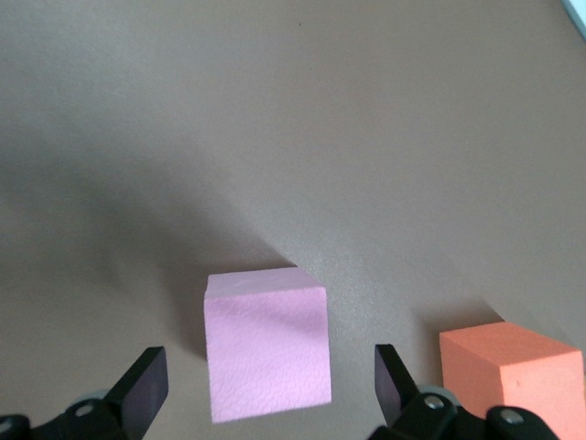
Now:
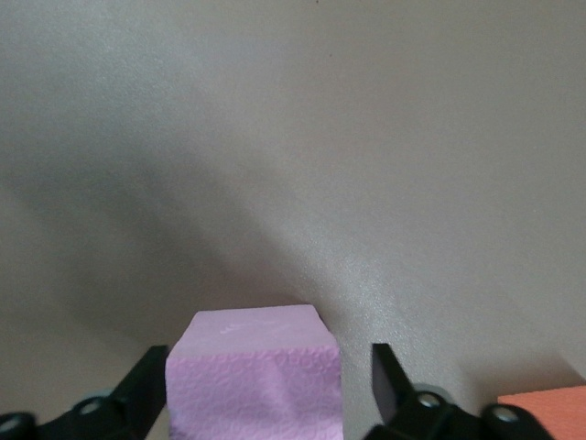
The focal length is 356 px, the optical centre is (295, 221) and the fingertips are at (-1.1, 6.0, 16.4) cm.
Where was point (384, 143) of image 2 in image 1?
[353, 139]
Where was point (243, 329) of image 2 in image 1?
[251, 282]
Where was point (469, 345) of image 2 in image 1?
[418, 294]
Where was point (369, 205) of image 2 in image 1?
[342, 188]
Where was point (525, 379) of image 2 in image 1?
[458, 318]
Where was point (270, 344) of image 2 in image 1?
[275, 289]
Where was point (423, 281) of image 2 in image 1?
[384, 247]
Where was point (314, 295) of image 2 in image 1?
[301, 259]
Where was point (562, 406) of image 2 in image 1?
[483, 335]
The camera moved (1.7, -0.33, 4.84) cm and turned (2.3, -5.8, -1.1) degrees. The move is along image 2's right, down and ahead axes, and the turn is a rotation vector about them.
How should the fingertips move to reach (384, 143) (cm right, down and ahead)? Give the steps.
Match in image 1: (353, 139)
Lens distortion: small
Corrected for the turn = (353, 139) rotated by (-2.3, 5.8, 1.1) degrees = (392, 154)
Parallax in y = 154 − 143 = 11 px
Pixels from centre = 154 − 221 = -67 px
Depth = (focal length × move down − pixels from centre × move ahead) / parallax = (356 × (-0.33) − (-67) × 4.84) / 11 = (-117.48 − (-324.28)) / 11 = 206.8 / 11 = 18.8 cm
Right of the camera = (x − centre x) × depth / focal length = (384 − 295) × 18.8 / 356 = 4.7 cm
Down from the camera = (y − centre y) × depth / focal length = (143 − 221) × 18.8 / 356 = -4.1 cm
From the fingertips = (right, down, depth) − fingertips = (4.7, -4.1, 18.8) − (-1.1, 6.0, 16.4) = (5.8, -10.1, 2.4) cm
Between the fingers? no
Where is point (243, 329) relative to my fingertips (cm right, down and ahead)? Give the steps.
Match in image 1: (251, 282)
Lens distortion: small
Corrected for the turn = (251, 282) rotated by (-2.3, 5.8, 1.1) degrees = (286, 296)
Parallax in x = 286 − 243 = 43 px
Pixels from centre = 286 − 295 = -9 px
Depth = (focal length × move right − pixels from centre × move ahead) / parallax = (356 × 1.7 − (-9) × 4.84) / 43 = (605.2 − (-43.56)) / 43 = 648.76 / 43 = 15.1 cm
Right of the camera = (x − centre x) × depth / focal length = (243 − 295) × 15.1 / 356 = -2.2 cm
Down from the camera = (y − centre y) × depth / focal length = (329 − 221) × 15.1 / 356 = 4.6 cm
From the fingertips = (right, down, depth) − fingertips = (-2.2, 4.6, 15.1) − (-1.1, 6.0, 16.4) = (-1.1, -1.4, -1.3) cm
Between the fingers? maybe
